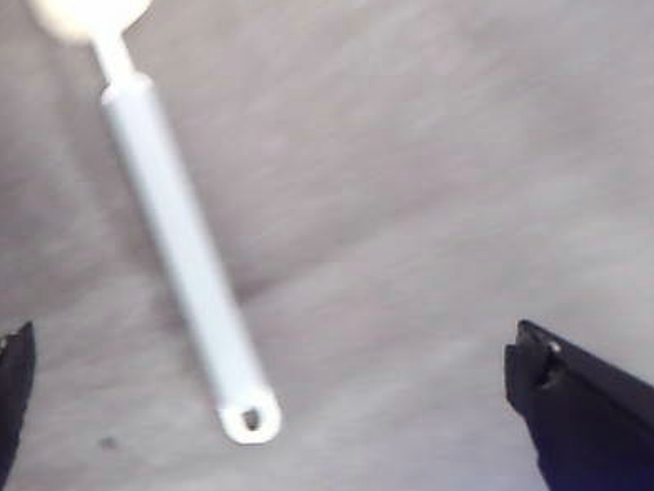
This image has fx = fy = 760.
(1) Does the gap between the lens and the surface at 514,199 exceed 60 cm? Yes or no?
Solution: No
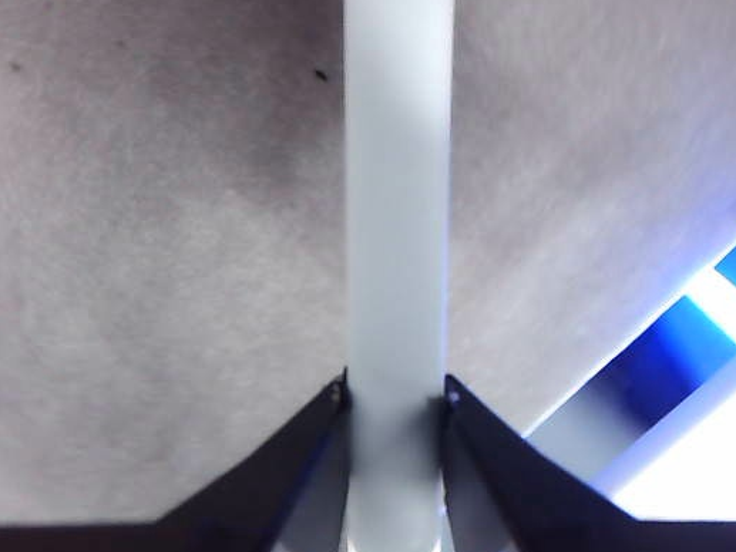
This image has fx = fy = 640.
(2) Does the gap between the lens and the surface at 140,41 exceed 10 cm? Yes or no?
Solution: Yes
